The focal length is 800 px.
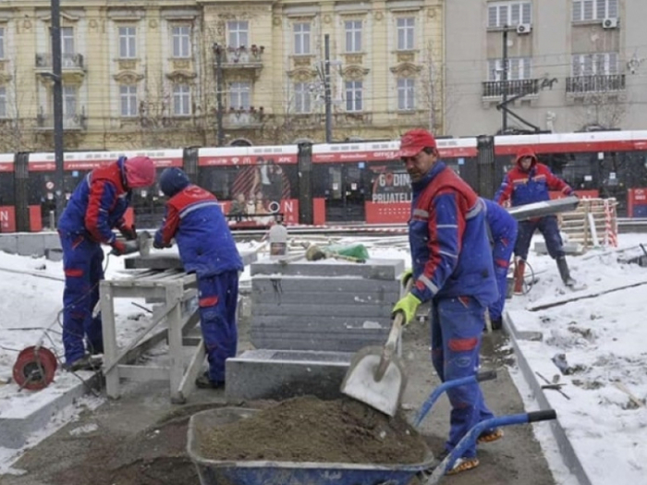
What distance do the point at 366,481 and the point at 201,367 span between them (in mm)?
3426

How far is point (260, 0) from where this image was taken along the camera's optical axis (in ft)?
139

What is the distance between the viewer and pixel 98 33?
42.9m

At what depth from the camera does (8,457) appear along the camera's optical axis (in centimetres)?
509

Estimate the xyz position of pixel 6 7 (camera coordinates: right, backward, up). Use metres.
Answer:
(-17.27, -42.56, 12.82)

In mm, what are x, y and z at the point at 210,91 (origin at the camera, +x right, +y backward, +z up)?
(-6174, -43079, 8214)

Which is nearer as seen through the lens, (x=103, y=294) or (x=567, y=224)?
(x=103, y=294)

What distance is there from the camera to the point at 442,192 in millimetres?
4711

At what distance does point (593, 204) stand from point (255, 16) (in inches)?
1198

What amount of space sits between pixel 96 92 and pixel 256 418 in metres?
41.7

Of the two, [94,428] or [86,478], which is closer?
[86,478]

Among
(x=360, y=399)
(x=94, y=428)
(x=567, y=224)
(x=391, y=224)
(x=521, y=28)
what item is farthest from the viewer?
(x=521, y=28)

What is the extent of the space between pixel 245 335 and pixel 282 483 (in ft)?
18.1

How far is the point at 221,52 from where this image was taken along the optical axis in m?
42.1

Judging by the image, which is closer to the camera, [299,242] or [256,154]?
[299,242]

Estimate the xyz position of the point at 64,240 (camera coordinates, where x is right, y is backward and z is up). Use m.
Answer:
(-2.26, -6.84, 0.02)

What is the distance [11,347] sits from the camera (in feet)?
25.6

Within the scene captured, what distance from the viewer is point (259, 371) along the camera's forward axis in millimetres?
5831

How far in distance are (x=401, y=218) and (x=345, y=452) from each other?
22126 millimetres

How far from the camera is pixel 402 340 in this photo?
8595mm

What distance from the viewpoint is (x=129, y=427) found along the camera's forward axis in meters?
5.70

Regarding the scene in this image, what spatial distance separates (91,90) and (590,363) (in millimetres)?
40690

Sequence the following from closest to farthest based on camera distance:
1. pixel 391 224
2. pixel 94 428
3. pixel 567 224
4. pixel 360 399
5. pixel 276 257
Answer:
pixel 360 399 → pixel 94 428 → pixel 276 257 → pixel 567 224 → pixel 391 224
